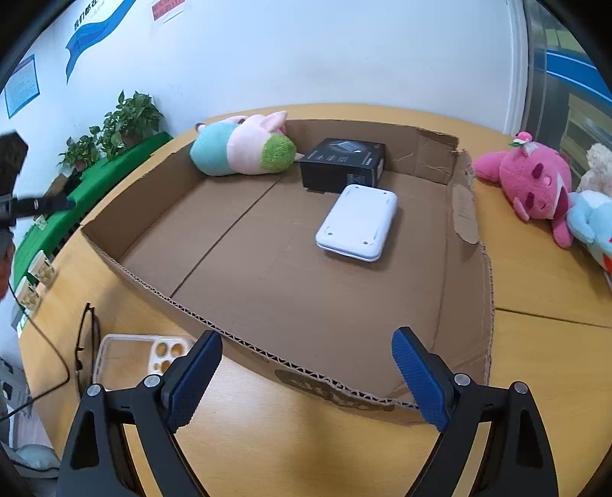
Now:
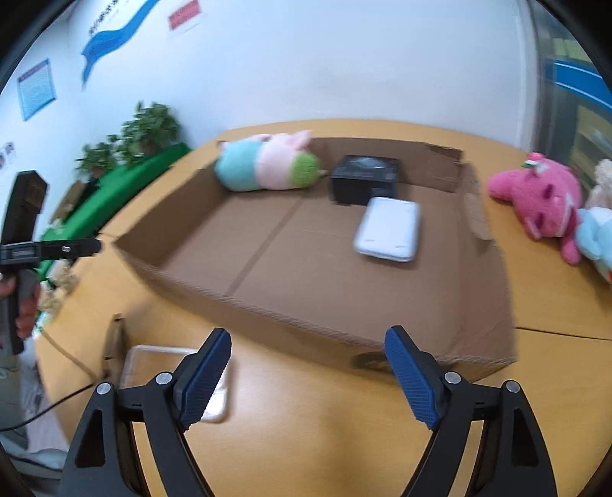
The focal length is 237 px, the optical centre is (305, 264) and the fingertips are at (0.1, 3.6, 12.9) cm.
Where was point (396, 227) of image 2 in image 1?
[366, 220]
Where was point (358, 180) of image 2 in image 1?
[332, 165]
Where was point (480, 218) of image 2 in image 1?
[469, 215]
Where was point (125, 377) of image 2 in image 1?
[98, 368]
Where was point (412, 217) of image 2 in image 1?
[388, 209]
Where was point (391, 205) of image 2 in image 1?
[365, 194]
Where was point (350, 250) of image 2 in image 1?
[313, 244]
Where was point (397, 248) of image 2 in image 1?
[364, 244]
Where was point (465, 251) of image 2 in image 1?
[448, 252]
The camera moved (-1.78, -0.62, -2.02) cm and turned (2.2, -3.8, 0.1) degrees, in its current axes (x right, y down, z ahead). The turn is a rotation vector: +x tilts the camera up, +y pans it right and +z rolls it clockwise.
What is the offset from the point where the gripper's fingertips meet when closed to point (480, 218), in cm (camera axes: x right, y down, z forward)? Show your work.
In image 1: (469, 215)
Lens distortion: too large to triangulate
Depth by eye ≈ 19.4 cm
Right of the camera ≈ 18.2 cm
Down from the camera ≈ -4.8 cm
From the fingertips = (right, down, depth) - fingertips = (18.2, -4.8, 19.4) - (0.1, 3.6, 12.9) = (18.1, -8.4, 6.5) cm
Between the fingers? no
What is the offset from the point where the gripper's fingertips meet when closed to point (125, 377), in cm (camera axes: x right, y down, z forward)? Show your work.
In image 1: (98, 368)
Lens distortion: too large to triangulate
Depth by eye ≈ 20.3 cm
Right of the camera ≈ -22.4 cm
Down from the camera ≈ 14.1 cm
From the fingertips = (right, down, depth) - fingertips = (-22.4, 14.1, 20.3) - (0.1, 3.6, 12.9) = (-22.5, 10.5, 7.4) cm
Between the fingers? no
